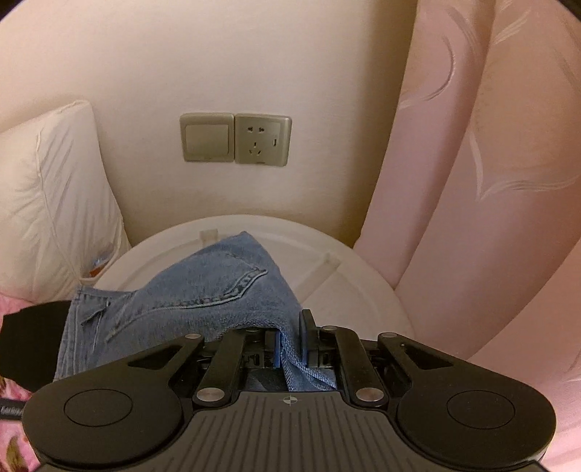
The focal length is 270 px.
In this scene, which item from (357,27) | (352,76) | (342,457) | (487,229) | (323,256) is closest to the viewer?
(342,457)

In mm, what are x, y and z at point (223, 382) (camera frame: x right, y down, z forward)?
(-17, 33, 62)

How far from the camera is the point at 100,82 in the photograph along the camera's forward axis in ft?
0.844

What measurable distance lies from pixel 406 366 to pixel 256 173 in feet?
1.234

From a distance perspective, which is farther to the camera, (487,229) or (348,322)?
(348,322)

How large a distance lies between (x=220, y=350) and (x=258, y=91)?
0.332 meters

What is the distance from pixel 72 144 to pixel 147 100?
150mm

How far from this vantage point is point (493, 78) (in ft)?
0.398

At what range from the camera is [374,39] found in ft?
0.827

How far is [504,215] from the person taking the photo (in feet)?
0.464

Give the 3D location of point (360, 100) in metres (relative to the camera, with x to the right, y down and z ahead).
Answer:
(0.094, -0.207, 0.318)

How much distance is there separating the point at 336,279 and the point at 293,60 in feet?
0.971

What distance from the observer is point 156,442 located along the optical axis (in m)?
0.039

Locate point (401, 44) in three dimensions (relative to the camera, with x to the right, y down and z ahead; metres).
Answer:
(0.143, -0.269, 0.252)

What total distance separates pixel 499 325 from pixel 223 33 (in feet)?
1.344

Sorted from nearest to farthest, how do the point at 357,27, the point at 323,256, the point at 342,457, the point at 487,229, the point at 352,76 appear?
the point at 342,457 < the point at 487,229 < the point at 357,27 < the point at 352,76 < the point at 323,256

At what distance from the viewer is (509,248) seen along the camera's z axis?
0.142 meters

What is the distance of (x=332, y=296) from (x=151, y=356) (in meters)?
0.293

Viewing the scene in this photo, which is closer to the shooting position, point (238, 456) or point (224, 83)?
point (238, 456)

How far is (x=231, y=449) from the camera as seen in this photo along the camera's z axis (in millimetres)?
41

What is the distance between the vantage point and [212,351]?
8.3 centimetres

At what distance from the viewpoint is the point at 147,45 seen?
0.237m

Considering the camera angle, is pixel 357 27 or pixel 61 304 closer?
pixel 357 27
